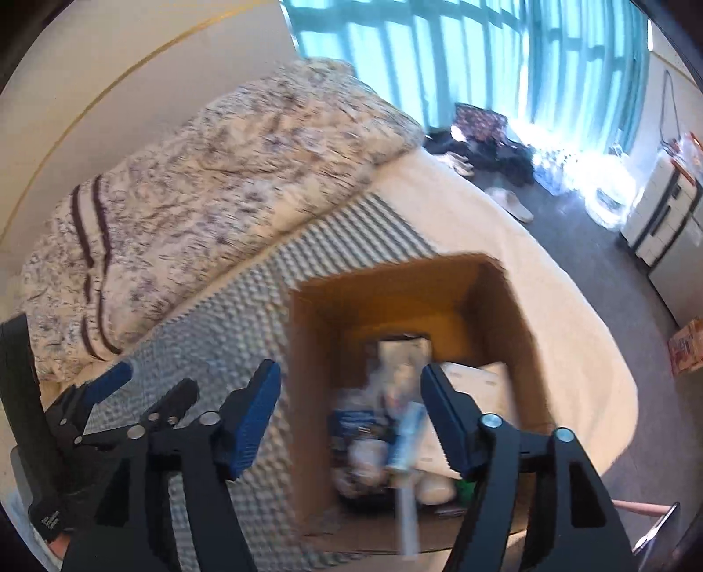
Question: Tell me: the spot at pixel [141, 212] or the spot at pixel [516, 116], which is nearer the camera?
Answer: The spot at pixel [141, 212]

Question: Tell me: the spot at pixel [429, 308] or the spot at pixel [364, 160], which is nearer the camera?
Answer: The spot at pixel [429, 308]

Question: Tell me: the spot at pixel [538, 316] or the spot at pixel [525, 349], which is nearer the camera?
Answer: The spot at pixel [525, 349]

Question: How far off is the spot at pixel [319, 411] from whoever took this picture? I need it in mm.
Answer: 286 millimetres

